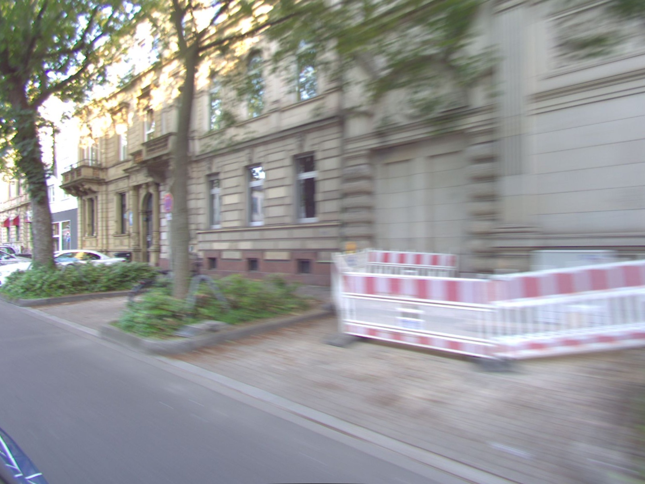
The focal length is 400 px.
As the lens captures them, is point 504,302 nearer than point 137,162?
Yes

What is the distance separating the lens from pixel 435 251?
10.0 m

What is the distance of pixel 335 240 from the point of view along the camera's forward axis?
11.8 m

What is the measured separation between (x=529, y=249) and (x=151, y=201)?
18.7 m

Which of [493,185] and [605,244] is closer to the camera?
[605,244]

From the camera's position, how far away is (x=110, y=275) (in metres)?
12.0

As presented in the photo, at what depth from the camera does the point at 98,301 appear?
1071 centimetres

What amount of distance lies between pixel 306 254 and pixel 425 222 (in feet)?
12.8

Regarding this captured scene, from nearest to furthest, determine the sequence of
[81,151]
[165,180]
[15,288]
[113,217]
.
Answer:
[15,288] → [165,180] → [113,217] → [81,151]

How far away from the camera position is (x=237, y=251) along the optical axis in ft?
48.3

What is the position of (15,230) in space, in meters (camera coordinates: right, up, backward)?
(-27.28, 1.02, -35.57)

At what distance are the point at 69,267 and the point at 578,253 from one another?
1406 centimetres

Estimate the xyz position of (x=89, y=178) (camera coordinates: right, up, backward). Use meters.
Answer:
(-13.21, 3.52, -22.75)

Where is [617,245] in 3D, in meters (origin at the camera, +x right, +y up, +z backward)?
(5.28, -0.07, -7.24)

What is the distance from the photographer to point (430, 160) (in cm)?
1014

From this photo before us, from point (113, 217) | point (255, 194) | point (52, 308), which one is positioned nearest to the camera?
point (52, 308)

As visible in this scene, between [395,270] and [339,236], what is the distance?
2006 mm

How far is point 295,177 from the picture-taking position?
42.7 ft

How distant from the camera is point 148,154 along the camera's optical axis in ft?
56.9

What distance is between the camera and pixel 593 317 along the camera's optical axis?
4698 mm

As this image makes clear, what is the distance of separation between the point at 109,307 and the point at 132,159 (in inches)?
485

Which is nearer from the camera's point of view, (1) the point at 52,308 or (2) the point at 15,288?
(1) the point at 52,308

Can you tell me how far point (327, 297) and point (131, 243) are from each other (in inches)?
551
